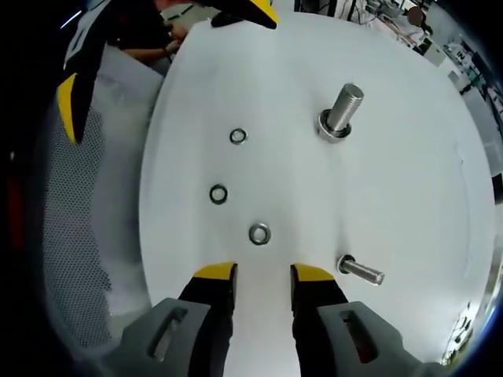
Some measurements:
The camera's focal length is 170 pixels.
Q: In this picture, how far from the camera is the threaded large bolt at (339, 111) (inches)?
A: Around 4.6 in.
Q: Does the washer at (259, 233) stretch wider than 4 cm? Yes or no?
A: No.
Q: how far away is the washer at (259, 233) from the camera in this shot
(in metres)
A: Around 0.145 m.
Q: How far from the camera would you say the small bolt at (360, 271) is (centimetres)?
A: Around 9.8 cm.
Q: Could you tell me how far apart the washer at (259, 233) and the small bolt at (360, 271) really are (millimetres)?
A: Around 92 mm.
